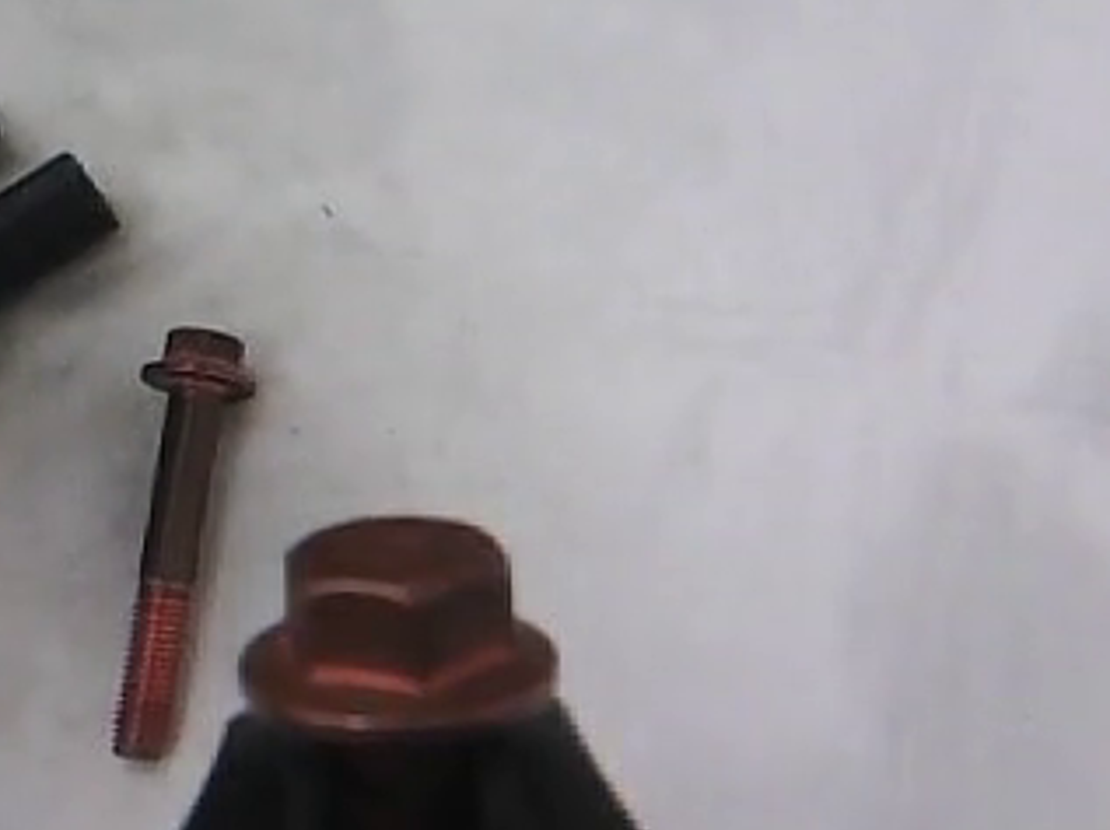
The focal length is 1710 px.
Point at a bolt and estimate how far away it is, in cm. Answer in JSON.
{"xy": [204, 372], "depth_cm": 30.1}
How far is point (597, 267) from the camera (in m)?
0.317
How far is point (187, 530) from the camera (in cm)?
29.6
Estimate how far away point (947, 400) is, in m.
0.302
